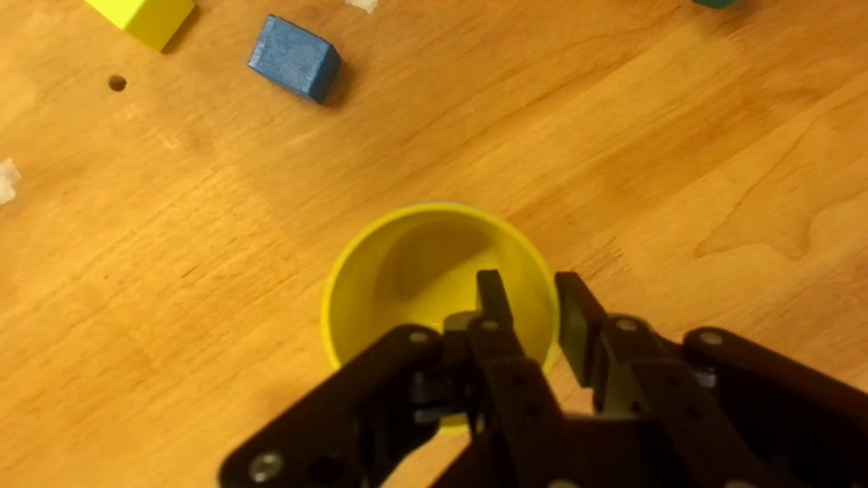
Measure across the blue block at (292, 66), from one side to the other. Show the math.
Actual size ≈ 3.0 cm
Edges: (283, 86), (309, 32)
Size in the image = √((309 - 283)² + (86 - 32)²) = 60 px
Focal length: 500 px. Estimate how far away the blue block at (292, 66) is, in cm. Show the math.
Depth = focal length × actual size / size in the image = 500 × 3.0 / 60 = 25.0 cm
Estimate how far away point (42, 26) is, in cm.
27.3
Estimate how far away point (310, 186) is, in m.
0.282
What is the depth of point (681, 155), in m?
0.281
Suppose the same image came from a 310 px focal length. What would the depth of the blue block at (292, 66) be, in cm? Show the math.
Depth = focal length × actual size / size in the image = 310 × 3.0 / 60 = 15.5 cm
